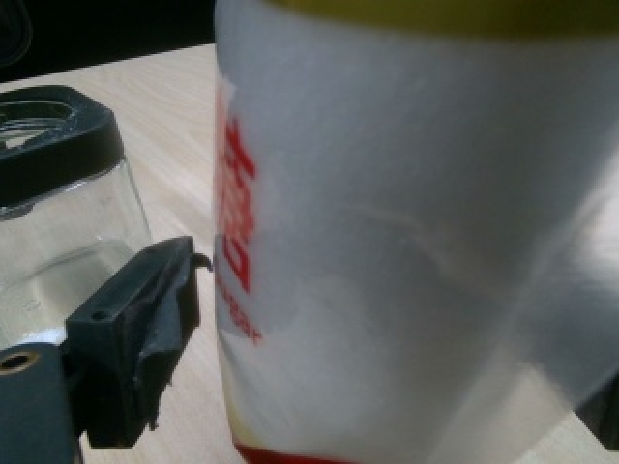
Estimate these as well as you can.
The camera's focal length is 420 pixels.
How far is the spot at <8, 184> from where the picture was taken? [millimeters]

126 millimeters

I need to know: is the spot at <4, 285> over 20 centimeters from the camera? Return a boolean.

false

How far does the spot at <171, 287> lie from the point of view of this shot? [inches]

3.2 inches

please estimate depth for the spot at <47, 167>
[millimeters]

132 millimeters

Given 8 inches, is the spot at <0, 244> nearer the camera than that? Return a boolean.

true

